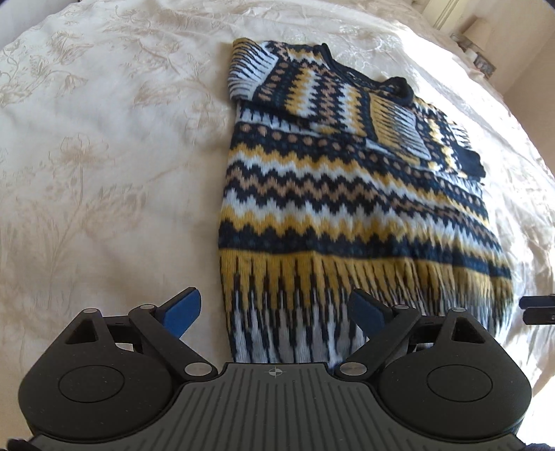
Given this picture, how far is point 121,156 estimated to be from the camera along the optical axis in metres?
0.195

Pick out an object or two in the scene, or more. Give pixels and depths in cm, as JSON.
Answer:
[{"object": "knitted sweater", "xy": [331, 193], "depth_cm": 23.0}, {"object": "cream bedspread", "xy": [101, 155], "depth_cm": 18.9}]

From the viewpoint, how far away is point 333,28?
1.551 ft

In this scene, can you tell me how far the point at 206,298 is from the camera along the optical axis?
0.168 metres

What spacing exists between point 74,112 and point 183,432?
0.979ft

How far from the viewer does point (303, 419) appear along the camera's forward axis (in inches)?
1.74

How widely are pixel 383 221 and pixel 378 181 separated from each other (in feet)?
0.184

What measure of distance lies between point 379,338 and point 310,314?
99 millimetres

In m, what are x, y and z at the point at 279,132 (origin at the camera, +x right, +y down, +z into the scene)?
(0.002, -0.093, 0.252)

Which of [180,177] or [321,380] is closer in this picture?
[321,380]

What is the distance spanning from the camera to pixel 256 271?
0.588 ft

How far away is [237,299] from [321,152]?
0.166m

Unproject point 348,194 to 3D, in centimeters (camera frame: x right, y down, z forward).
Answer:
(6.5, -2.8, 23.2)

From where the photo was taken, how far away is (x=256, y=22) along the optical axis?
0.344 metres

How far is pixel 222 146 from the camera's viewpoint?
22.9 centimetres

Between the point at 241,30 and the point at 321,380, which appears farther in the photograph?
the point at 241,30

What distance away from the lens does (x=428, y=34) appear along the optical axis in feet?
2.869

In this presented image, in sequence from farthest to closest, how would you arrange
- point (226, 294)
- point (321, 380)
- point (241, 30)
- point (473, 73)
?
point (473, 73), point (241, 30), point (226, 294), point (321, 380)
